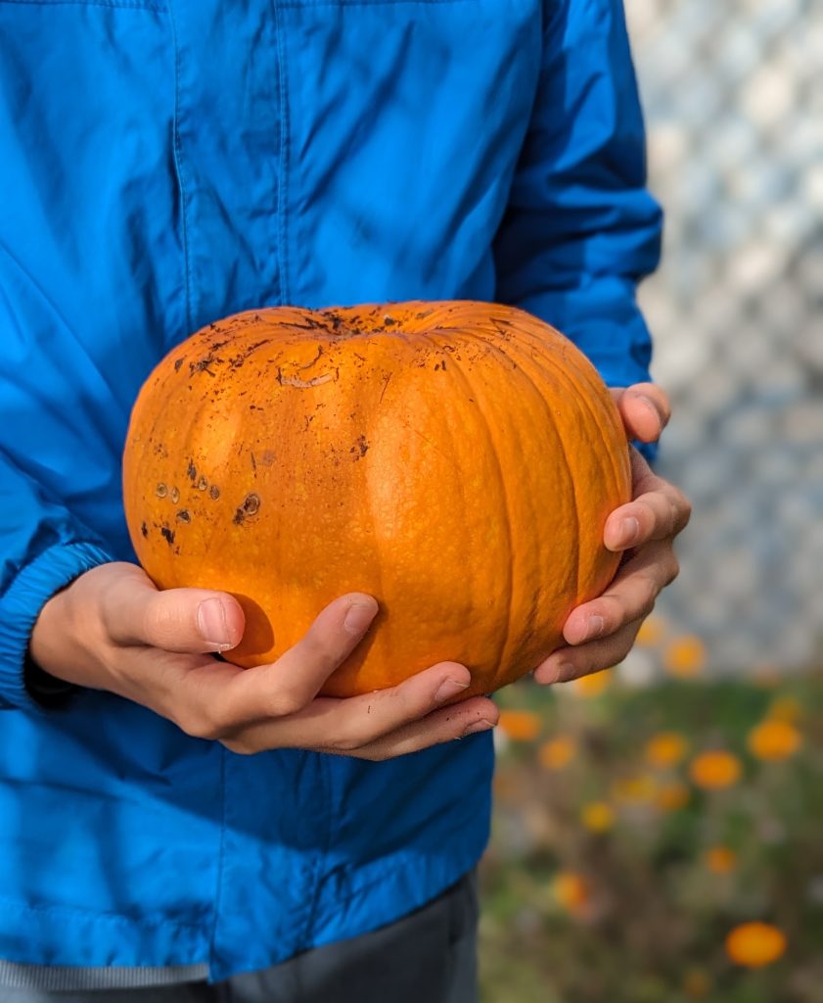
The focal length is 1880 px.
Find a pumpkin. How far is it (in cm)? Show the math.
Pixel: (380, 482)
Endpoints: (127, 453), (624, 501)
Apparent span = sqrt((624 - 127)^2 + (501 - 453)^2) = 499 px
Real span: about 22.5 cm
Depth = focal length * real span / apparent span = 1880 * 22.5 / 499 = 84.8 cm
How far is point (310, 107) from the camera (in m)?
0.99
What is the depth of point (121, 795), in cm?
99.8
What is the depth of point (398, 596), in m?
0.83
